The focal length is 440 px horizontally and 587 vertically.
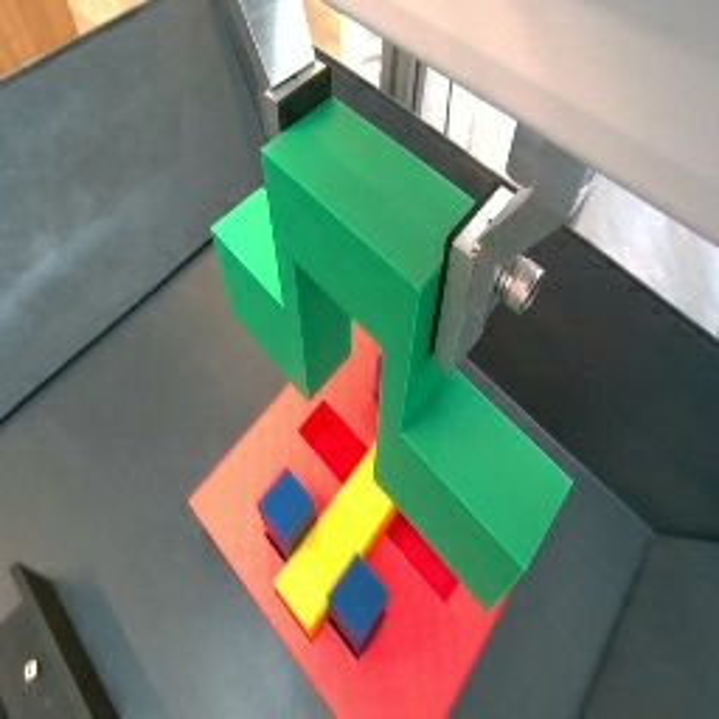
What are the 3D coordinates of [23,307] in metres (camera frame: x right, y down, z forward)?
(-0.344, -0.041, 0.456)

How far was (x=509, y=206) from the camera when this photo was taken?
0.344 feet

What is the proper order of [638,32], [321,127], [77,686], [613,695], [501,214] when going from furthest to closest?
[613,695] > [77,686] > [321,127] > [501,214] > [638,32]

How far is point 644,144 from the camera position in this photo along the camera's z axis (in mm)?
61

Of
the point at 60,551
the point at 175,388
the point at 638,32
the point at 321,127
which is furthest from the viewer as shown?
the point at 175,388

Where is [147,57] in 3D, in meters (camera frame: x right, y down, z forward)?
(-0.242, -0.269, 0.516)

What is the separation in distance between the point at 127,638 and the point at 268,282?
0.316m

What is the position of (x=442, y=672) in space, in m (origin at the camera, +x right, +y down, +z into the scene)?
(0.066, 0.172, 0.317)

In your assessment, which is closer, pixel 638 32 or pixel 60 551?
pixel 638 32

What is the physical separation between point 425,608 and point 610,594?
0.190m

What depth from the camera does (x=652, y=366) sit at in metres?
0.347

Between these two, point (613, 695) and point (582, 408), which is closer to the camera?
point (613, 695)

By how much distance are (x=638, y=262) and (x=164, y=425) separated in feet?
1.681

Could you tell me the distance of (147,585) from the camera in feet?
1.279

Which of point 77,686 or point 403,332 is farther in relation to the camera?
point 77,686

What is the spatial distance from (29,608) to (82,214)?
0.307 metres

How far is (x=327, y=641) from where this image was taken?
32.5cm

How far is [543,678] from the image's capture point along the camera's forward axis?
36.6cm

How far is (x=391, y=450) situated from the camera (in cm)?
16.8

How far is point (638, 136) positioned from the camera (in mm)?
61

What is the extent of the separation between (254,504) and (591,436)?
321 millimetres

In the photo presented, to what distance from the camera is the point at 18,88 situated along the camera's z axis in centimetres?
45.1

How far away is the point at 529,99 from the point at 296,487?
277 mm
